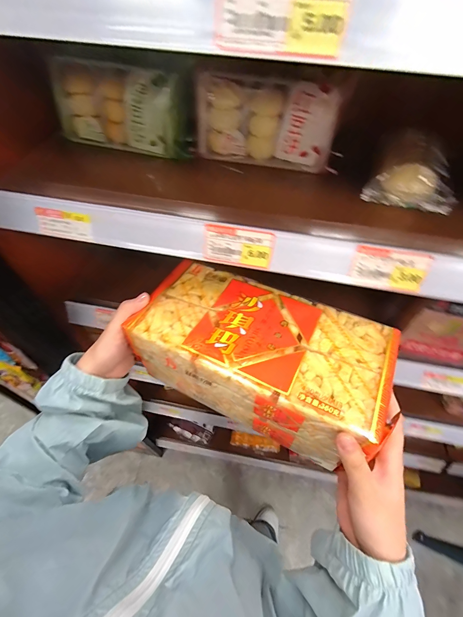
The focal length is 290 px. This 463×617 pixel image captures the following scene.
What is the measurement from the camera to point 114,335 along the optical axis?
29.4 centimetres

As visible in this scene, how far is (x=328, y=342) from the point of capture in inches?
10.83

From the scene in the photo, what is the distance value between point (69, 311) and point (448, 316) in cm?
53.8

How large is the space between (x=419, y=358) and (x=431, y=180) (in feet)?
0.850

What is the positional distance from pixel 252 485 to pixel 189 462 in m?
0.284

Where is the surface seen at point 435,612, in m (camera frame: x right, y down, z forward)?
(0.780, 1.166, 1.114)

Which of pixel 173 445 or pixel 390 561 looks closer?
pixel 390 561

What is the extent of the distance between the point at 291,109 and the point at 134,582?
1.495 feet

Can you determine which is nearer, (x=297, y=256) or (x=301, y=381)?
(x=301, y=381)

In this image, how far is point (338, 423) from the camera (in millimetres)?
227

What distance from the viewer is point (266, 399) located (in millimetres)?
245

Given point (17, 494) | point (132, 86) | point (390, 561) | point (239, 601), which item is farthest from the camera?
point (132, 86)

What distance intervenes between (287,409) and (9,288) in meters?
0.463

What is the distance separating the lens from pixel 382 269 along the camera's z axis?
28.4cm

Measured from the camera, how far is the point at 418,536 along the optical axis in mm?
1114

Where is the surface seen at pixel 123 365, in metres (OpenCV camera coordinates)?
(-0.123, 0.065, 0.334)

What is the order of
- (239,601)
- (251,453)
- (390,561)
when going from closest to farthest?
(390,561) < (239,601) < (251,453)

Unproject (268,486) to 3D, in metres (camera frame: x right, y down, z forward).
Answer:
(0.158, 0.748, 1.224)

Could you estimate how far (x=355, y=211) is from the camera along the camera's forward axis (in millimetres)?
345

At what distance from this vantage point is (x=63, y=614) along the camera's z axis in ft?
0.572

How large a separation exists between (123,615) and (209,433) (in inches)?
37.15

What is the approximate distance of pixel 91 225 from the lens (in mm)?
309
